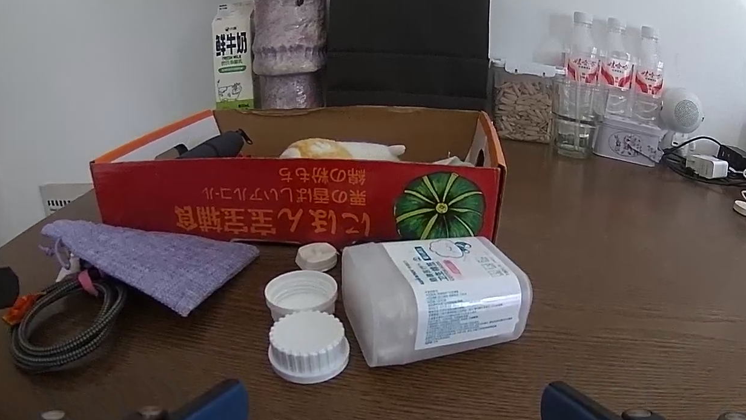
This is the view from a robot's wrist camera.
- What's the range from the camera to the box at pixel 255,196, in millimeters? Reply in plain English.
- The z-distance from the camera to the box at pixel 255,196 is 299 millimeters.
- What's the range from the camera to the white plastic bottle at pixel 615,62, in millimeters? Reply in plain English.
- The z-distance from the camera to the white plastic bottle at pixel 615,62 is 620 millimeters.
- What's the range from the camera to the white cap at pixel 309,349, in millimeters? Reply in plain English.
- The z-distance from the camera to the white cap at pixel 309,349 is 206 millimeters.
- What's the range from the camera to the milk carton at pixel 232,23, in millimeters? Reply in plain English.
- The z-distance from the camera to the milk carton at pixel 232,23 is 656 millimeters.
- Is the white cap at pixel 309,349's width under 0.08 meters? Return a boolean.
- True
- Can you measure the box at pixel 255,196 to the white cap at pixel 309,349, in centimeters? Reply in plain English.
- The distance separating the box at pixel 255,196 and the white cap at pixel 309,349 is roughly 14.1 centimeters.
